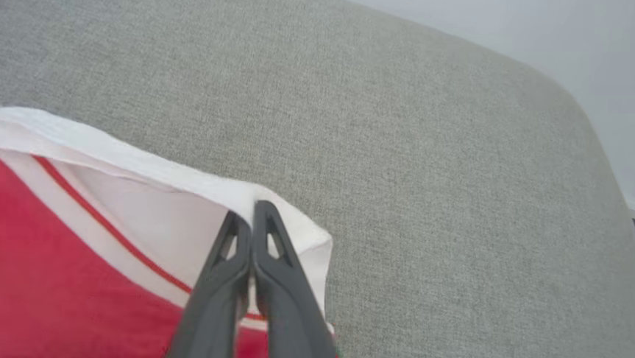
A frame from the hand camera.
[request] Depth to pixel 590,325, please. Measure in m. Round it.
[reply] Approximately 0.23 metres.
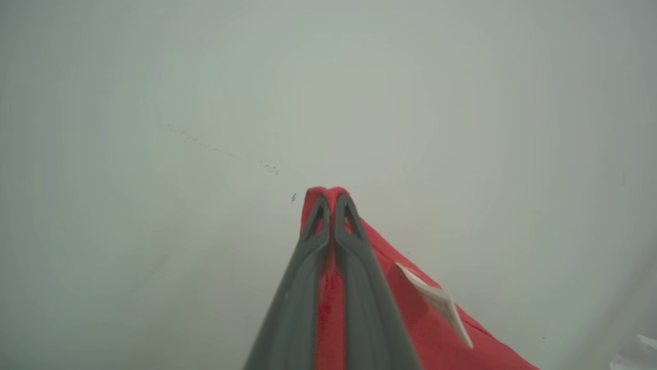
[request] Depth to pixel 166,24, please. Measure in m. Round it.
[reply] Approximately 0.21 metres.
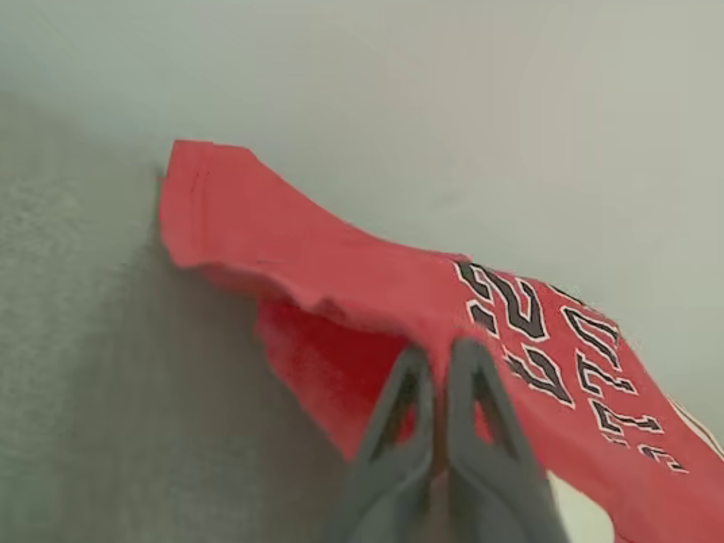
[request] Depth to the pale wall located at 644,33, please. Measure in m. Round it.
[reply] Approximately 0.43 metres.
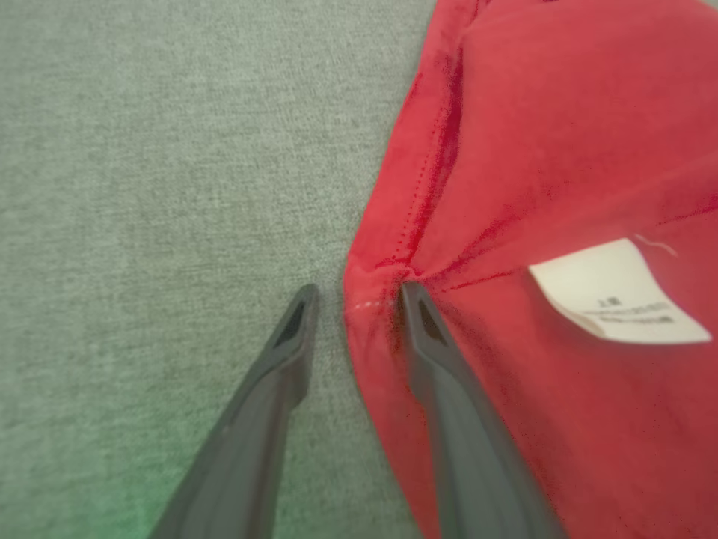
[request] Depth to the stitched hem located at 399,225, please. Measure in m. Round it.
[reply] Approximately 0.11 metres.
